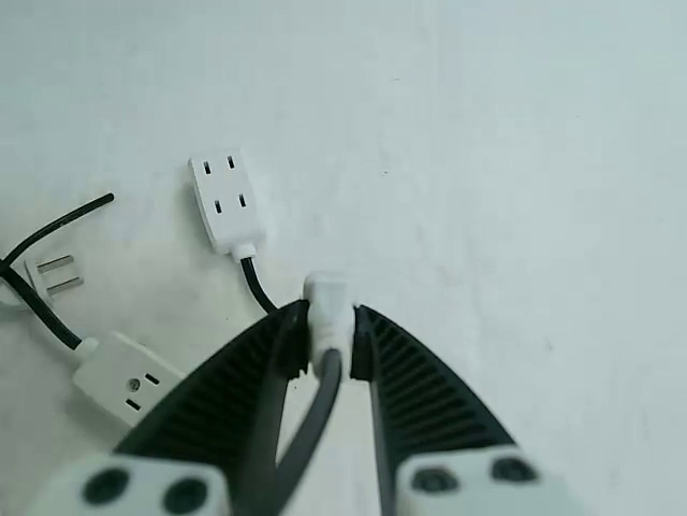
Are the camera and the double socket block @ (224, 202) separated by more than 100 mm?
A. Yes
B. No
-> A. Yes
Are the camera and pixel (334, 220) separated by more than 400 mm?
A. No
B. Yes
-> A. No
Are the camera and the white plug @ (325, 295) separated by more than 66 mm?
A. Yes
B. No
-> A. Yes
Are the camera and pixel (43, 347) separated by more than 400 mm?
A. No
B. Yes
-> A. No
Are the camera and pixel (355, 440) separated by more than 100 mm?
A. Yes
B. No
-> A. Yes
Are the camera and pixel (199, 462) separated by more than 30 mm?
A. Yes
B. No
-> A. Yes
